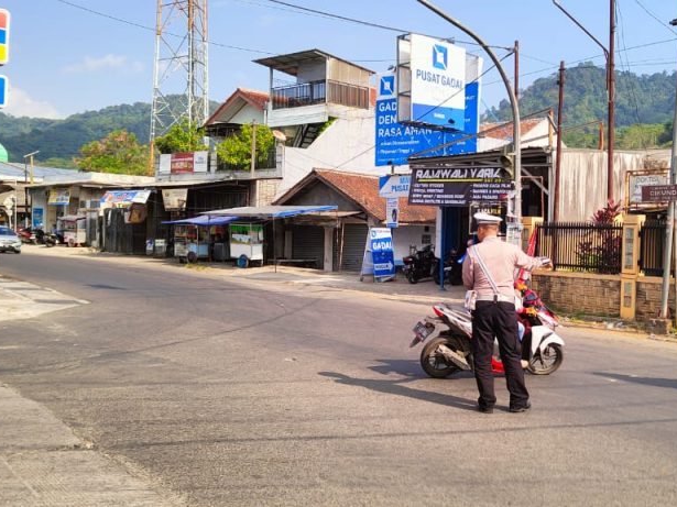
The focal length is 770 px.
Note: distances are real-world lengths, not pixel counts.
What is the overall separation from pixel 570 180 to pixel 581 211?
37.7 inches

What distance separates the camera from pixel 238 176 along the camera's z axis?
38.8 meters

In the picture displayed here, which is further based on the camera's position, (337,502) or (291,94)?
(291,94)

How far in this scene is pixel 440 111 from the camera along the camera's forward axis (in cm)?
2508

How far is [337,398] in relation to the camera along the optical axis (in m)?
7.46

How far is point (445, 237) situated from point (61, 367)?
17204mm

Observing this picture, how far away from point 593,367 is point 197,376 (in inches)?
193

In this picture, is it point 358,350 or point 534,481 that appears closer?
point 534,481

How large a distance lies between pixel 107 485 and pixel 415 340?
4.49 metres

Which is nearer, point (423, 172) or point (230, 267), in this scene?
point (423, 172)

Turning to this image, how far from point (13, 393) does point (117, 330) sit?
4952 mm

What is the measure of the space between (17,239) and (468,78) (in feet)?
86.8

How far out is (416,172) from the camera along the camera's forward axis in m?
24.2

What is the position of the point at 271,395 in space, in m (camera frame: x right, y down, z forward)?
(-0.65, 1.38, 7.59)

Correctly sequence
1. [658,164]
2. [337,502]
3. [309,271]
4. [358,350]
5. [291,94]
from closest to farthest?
1. [337,502]
2. [358,350]
3. [658,164]
4. [309,271]
5. [291,94]

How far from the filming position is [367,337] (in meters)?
12.1

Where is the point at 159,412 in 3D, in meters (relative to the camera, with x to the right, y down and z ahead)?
(-1.55, 1.39, 6.87)

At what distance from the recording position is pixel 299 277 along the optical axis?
27.8m

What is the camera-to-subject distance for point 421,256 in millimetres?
25200

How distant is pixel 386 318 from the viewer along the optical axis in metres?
15.1

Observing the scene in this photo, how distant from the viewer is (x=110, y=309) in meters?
15.9

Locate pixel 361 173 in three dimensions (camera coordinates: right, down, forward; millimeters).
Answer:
(1141, -3895, 37301)

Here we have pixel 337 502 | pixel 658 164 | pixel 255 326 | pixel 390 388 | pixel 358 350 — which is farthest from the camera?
pixel 658 164
